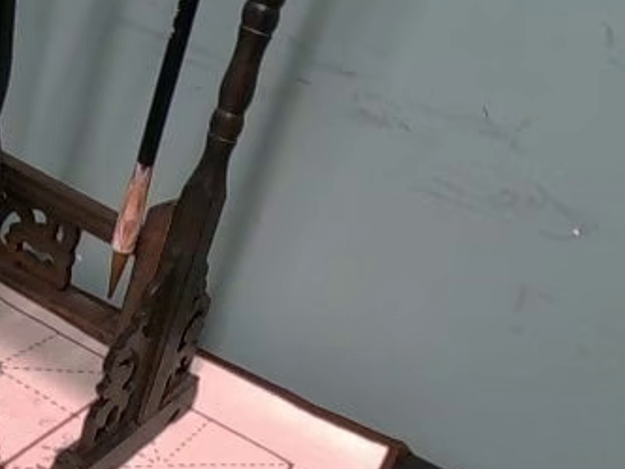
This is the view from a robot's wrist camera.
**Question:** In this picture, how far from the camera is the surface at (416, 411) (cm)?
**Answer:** 43.8 centimeters

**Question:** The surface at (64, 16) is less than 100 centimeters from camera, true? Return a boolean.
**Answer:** true

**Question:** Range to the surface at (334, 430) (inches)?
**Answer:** 16.4 inches

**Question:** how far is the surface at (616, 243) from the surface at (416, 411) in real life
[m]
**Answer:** 0.150 meters

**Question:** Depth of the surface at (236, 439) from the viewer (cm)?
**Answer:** 37.9 centimeters

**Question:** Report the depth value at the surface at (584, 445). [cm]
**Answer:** 41.4 centimeters

